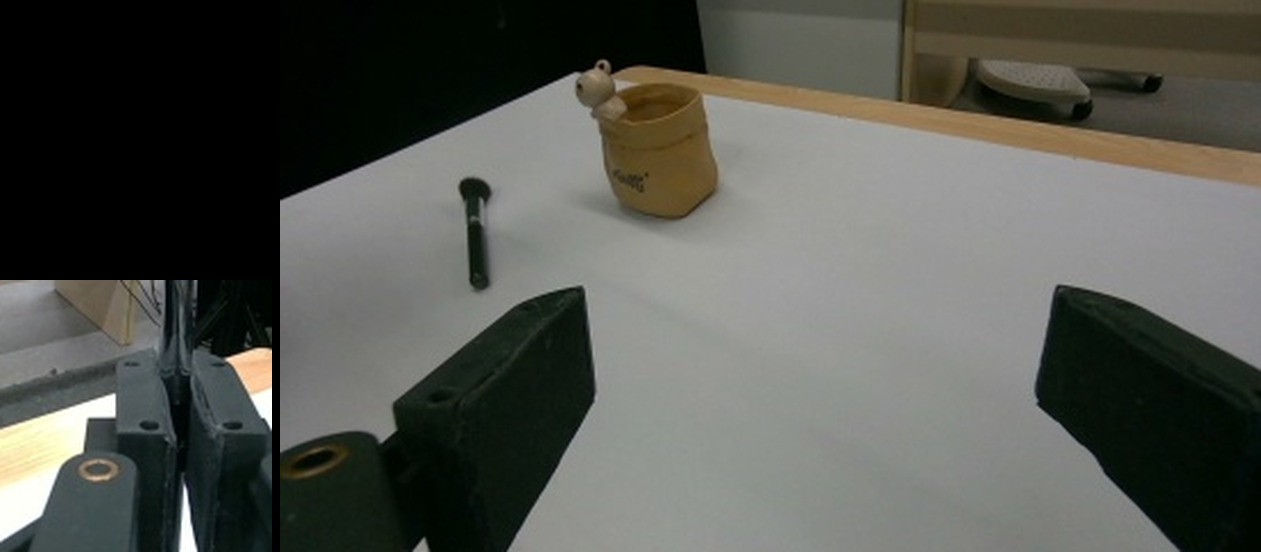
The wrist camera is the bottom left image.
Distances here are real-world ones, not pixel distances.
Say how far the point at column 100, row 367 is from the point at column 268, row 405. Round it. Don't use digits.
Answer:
One hundred twenty centimetres.
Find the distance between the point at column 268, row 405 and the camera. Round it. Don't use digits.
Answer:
Fifty-four centimetres.
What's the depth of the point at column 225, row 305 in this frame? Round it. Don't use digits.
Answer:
One hundred fifty-three centimetres.
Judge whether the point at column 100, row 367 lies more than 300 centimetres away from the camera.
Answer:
Nope.
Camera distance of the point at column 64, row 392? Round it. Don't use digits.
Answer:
One hundred fifty-six centimetres.
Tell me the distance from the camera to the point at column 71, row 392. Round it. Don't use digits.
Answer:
One hundred fifty-seven centimetres.
